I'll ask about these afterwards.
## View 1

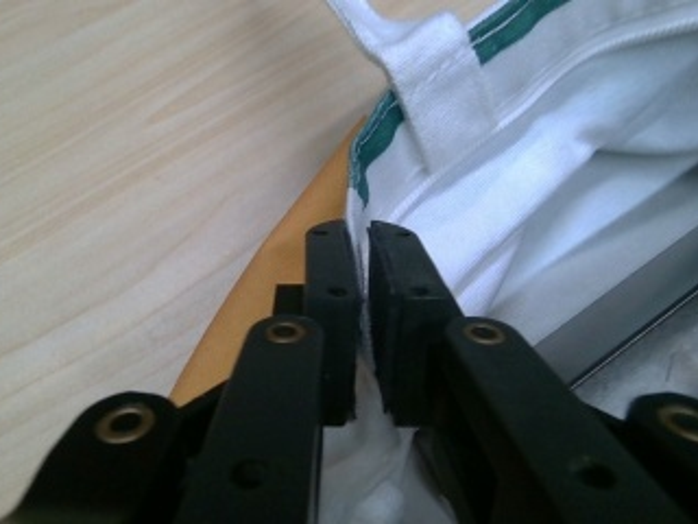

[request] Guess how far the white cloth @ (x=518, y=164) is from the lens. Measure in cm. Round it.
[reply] 14
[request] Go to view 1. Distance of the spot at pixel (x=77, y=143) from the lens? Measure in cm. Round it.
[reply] 18
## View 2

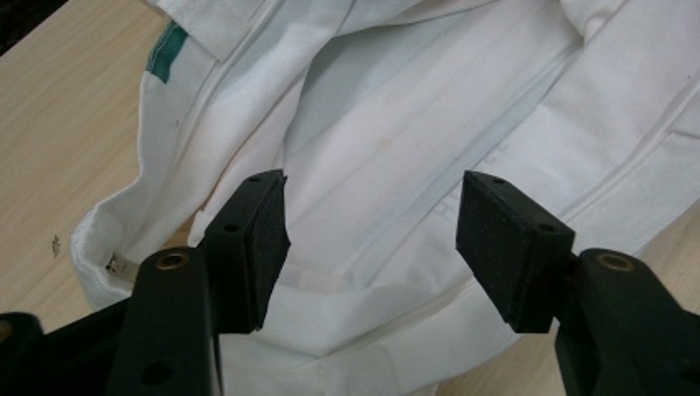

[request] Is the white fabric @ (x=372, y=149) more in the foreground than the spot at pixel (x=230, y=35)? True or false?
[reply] False
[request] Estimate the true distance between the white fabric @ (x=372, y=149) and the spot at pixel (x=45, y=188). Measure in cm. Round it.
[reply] 23
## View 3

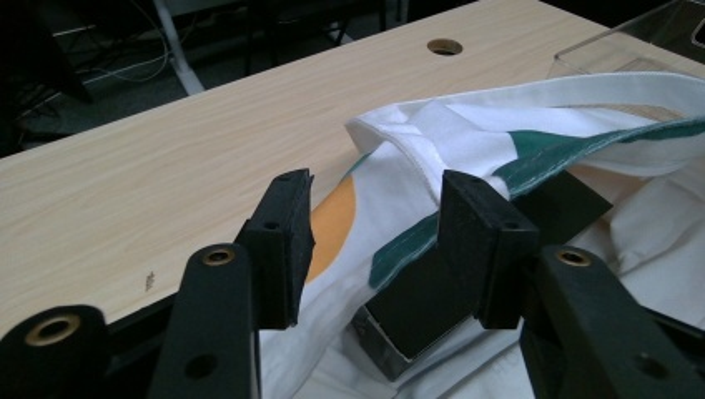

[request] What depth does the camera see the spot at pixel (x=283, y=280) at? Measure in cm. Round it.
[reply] 8
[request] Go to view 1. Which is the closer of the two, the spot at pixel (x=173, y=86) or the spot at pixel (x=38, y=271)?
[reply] spot at pixel (x=38, y=271)
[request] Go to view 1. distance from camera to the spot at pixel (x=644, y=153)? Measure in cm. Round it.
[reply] 17
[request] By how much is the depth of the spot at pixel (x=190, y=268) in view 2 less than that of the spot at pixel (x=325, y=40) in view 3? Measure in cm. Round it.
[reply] 170
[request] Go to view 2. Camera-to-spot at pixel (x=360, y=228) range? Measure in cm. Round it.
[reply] 19
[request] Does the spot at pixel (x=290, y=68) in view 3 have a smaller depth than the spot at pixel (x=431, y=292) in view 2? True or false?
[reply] False
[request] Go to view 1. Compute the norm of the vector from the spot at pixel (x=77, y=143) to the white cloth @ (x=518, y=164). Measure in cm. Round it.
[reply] 17
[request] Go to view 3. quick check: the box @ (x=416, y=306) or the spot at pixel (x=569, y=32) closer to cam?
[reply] box @ (x=416, y=306)
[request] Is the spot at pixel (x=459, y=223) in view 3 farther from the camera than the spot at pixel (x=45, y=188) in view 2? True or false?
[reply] False
